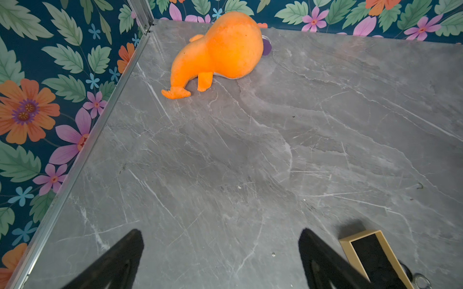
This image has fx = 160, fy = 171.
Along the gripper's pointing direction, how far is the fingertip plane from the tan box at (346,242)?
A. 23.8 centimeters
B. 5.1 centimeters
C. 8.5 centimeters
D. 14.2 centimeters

C. 8.5 centimeters

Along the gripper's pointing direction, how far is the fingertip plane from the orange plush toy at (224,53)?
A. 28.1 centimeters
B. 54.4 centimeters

A. 28.1 centimeters

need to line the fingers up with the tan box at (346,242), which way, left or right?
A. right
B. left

A. right

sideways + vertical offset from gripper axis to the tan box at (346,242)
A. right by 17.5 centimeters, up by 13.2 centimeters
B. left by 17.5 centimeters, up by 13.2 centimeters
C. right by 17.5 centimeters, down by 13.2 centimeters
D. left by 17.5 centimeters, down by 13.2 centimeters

C. right by 17.5 centimeters, down by 13.2 centimeters

